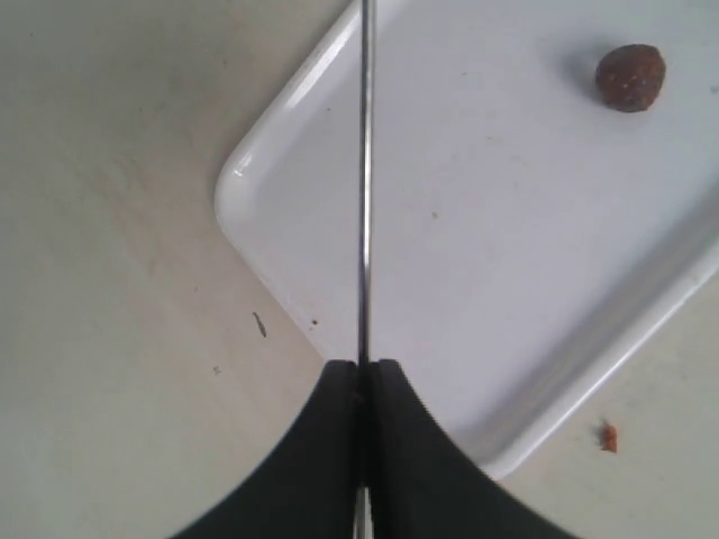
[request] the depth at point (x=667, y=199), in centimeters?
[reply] 19.6 cm.
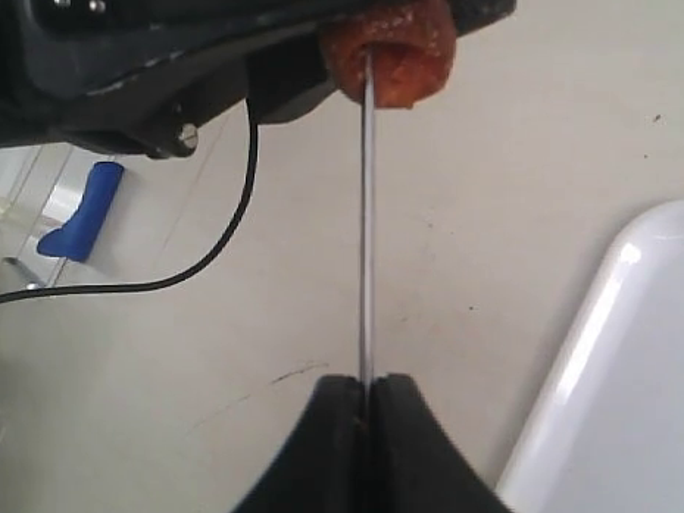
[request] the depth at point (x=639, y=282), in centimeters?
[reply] 29.8 cm.
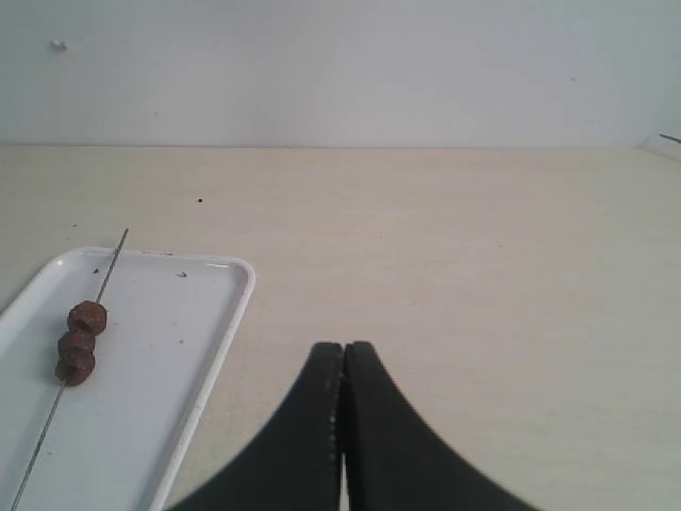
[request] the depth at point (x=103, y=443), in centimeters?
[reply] 34.3 cm.
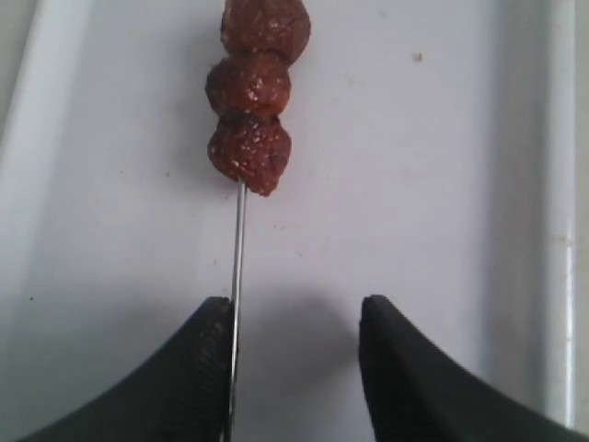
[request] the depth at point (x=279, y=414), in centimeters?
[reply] 13.4 cm.
